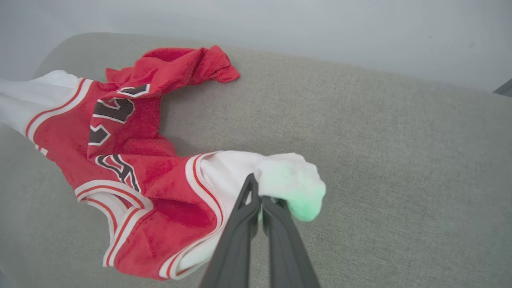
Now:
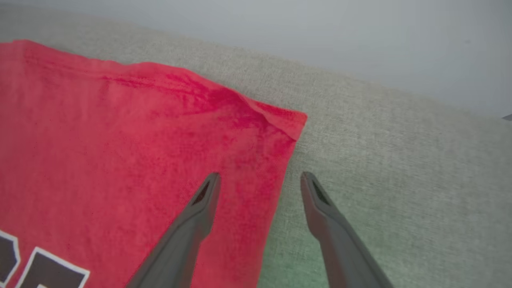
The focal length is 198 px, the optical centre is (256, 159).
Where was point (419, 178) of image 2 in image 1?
[366, 107]
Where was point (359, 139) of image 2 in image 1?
[333, 90]
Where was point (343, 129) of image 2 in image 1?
[325, 86]
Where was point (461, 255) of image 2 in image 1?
[388, 143]
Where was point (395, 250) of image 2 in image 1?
[348, 139]
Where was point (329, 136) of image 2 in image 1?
[317, 89]
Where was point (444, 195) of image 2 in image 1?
[381, 115]
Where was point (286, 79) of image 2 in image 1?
[295, 64]
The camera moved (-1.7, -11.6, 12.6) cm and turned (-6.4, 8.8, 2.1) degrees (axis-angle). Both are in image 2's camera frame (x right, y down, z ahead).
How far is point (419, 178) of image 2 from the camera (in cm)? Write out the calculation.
Same point in image 1: (366, 107)
Lens distortion: small
With the camera's turn undone = (366, 107) rotated by (6.4, -8.8, -2.1) degrees = (330, 84)
Disparity in y = 84 − 178 = -94 px
Pixels from centre = 84 − 159 = -75 px
Depth = (focal length × move down − pixels from centre × move ahead) / disparity = (198 × (-11.6) − (-75) × 12.6) / (-94) = (-2296.8 − (-945)) / (-94) = -1351.8 / (-94) = 14.4 cm
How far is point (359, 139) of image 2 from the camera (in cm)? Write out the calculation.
Same point in image 1: (333, 90)
Lens distortion: small
With the camera's turn undone = (333, 90) rotated by (6.4, -8.8, -2.1) degrees = (299, 66)
Disparity in y = 66 − 139 = -73 px
Pixels from centre = 66 − 159 = -93 px
Depth = (focal length × move down − pixels from centre × move ahead) / disparity = (198 × (-11.6) − (-93) × 12.6) / (-73) = (-2296.8 − (-1171.8)) / (-73) = -1125 / (-73) = 15.4 cm
